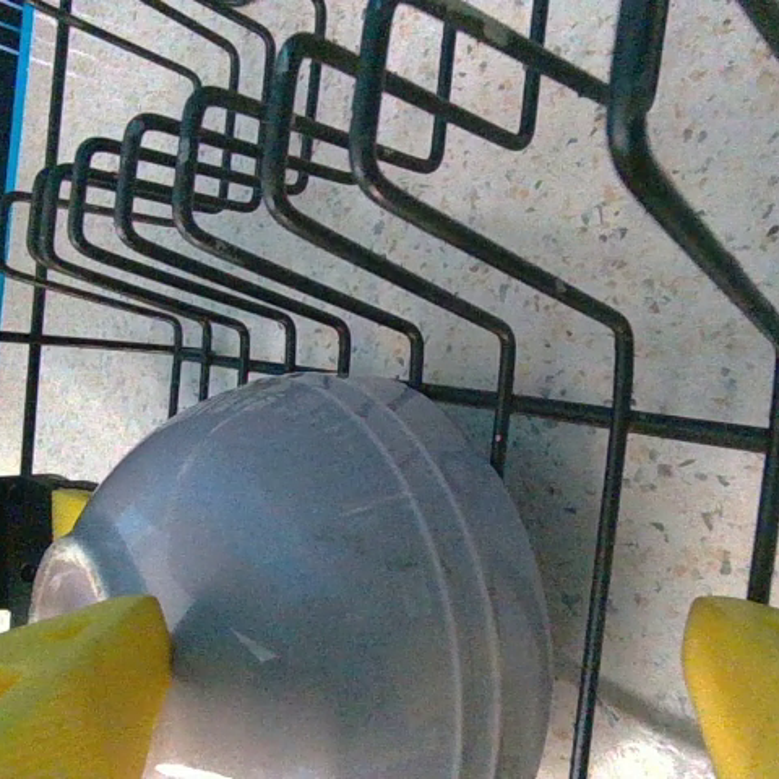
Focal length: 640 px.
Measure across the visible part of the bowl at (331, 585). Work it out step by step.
True size ~ 8.6 cm
Opposite edges: (38, 575), (539, 575)
Size in the image = 539 - 38 = 501 px
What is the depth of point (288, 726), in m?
0.082
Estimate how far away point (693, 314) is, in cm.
12.8
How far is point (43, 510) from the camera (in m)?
0.207
